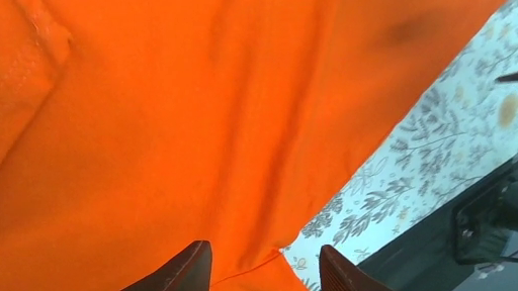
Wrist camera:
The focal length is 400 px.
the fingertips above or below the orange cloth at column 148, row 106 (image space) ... Below
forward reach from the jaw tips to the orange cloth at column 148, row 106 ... 98 millimeters
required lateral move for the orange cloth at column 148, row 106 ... Left
